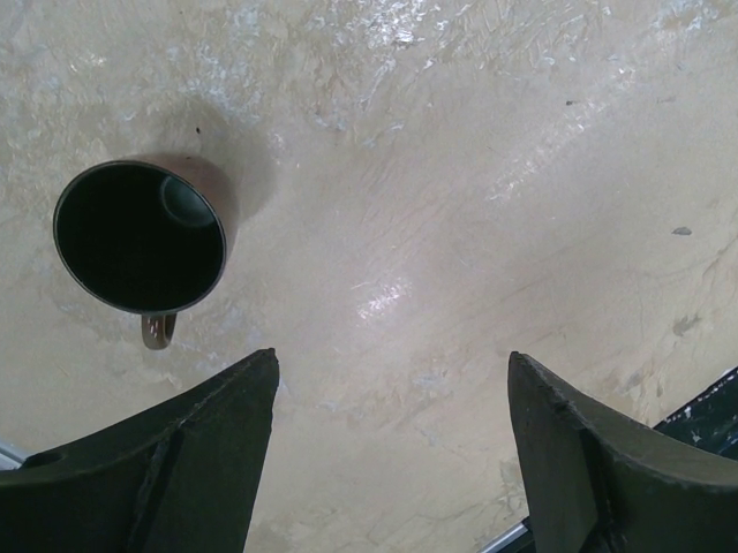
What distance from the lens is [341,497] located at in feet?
1.291

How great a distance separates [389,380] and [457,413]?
0.201ft

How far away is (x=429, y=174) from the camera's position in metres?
0.296

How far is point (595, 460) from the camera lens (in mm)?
75

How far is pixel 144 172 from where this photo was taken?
10.55 inches

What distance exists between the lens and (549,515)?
0.326ft

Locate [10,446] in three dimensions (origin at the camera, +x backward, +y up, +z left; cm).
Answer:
(-35.6, -11.5, 24.0)

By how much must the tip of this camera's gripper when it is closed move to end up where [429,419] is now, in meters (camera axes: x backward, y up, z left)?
(-0.220, -0.082, -0.039)

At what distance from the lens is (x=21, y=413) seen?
13.55 inches

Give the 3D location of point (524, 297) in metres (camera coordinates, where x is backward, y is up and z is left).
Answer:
(-0.332, -0.015, -0.107)

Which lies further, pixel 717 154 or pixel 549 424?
pixel 717 154

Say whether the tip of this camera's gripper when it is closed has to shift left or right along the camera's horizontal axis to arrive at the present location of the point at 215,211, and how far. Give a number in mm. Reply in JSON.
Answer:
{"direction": "left", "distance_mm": 69}

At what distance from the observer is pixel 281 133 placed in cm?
28.3

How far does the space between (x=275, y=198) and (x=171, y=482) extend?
22.7 cm

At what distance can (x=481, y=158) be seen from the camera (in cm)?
29.3

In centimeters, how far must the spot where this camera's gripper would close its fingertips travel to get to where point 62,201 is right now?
14.9

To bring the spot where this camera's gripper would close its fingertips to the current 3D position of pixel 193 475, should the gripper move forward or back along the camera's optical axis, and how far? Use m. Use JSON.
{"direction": "back", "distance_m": 0.054}

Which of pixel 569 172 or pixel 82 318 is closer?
pixel 569 172

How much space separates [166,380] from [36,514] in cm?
30.3

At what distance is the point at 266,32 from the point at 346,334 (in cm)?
18.5

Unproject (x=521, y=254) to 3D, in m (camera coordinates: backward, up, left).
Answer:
(-0.320, 0.015, -0.101)

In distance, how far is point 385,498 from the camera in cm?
39.7

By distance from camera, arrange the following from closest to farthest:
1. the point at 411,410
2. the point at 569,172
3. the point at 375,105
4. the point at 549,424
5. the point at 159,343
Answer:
the point at 549,424
the point at 159,343
the point at 375,105
the point at 569,172
the point at 411,410

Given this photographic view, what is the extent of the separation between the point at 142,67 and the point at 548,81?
0.220m

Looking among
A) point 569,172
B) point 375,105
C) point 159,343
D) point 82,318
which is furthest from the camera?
point 82,318

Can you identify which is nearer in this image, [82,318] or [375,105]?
[375,105]

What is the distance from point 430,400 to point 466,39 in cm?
24.0
